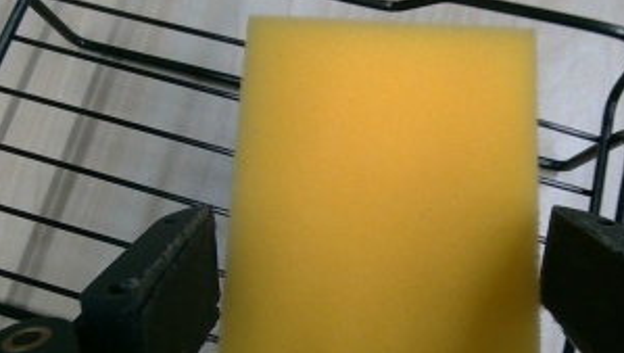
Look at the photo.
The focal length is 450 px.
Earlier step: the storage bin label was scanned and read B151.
Q1. Find which of the sponge at (x=378, y=163) and the point at (x=13, y=111) lies farther from the camera.
A1. point at (x=13, y=111)

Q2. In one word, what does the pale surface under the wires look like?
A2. Wood

Q3. Please determine how far apart the point at (x=124, y=189) and the point at (x=330, y=310) are. I need it in meters. A rough figure will do. Number only.
A3. 0.11

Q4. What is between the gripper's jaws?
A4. A yellow sponge.

Q5. Tell me the distance from the camera to the point at (x=562, y=128). I need it in meters. A rough figure will do. Number only.
A5. 0.14

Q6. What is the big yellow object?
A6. It is a rectangular foam sponge.

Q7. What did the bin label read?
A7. The bin label read B151.

